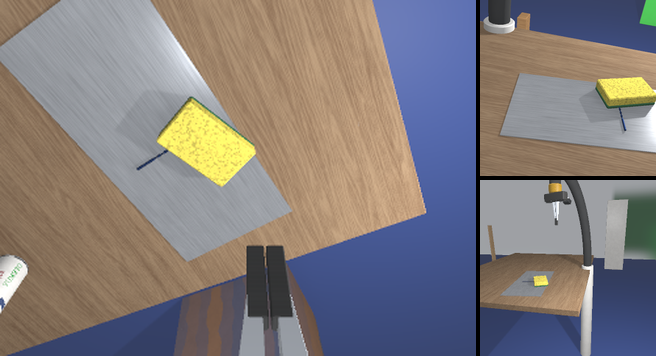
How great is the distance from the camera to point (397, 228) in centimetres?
160.9

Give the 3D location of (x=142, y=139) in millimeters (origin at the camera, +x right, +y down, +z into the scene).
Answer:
(-135, -56, 487)

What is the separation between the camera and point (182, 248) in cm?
59.5

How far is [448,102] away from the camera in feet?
4.226

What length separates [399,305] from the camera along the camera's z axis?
1.886 meters

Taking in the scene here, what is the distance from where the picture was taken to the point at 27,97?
45.4 cm

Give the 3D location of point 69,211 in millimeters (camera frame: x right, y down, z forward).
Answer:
(-265, 50, 553)

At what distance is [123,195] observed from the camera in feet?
1.769

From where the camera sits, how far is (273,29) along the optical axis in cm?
41.2

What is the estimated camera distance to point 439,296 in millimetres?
1853

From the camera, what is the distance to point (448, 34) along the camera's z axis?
1155mm

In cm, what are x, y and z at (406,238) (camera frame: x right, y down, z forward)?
(77.7, 27.4, 164.3)
